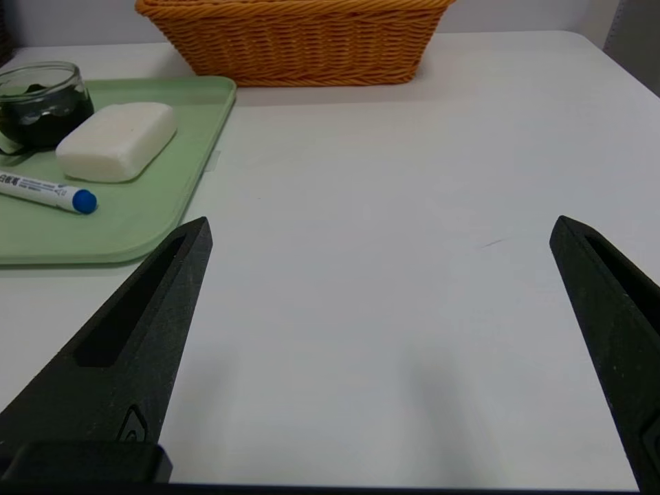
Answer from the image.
Input: Work out which of point (301, 181) and point (585, 78) is closer to the camera.
Output: Point (301, 181).
Input: From where this photo was taken, how far away is the orange basket at (296, 42)?
Output: Roughly 41.8 centimeters.
Input: Is point (361, 136) set back farther from the camera than point (258, 300)?
Output: yes
Input: what is distance of point (496, 457) to the camera
Output: Roughly 17.6 centimeters.
